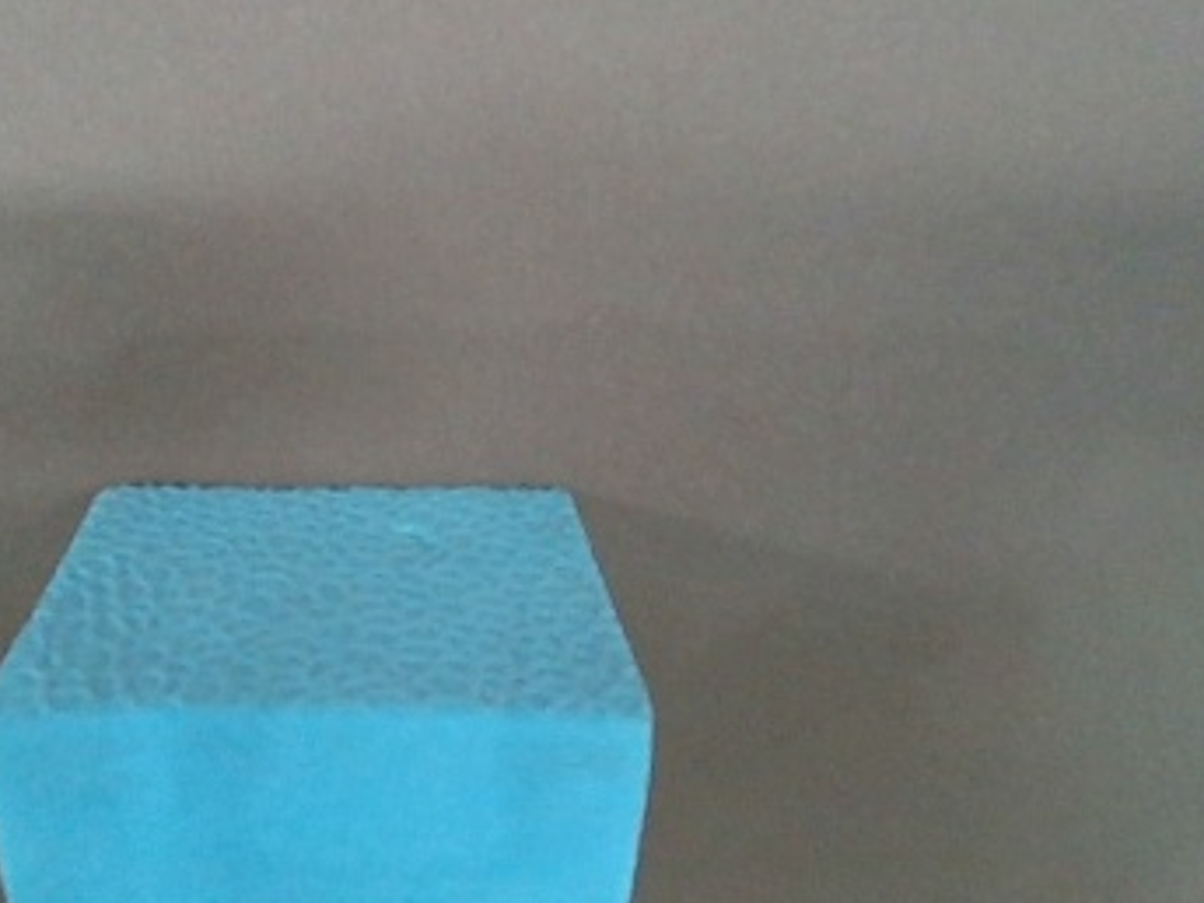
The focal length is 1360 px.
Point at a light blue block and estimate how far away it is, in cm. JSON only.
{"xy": [320, 736], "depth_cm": 11.4}
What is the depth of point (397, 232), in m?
0.161
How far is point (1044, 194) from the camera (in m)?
0.161
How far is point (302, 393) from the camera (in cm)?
16.8
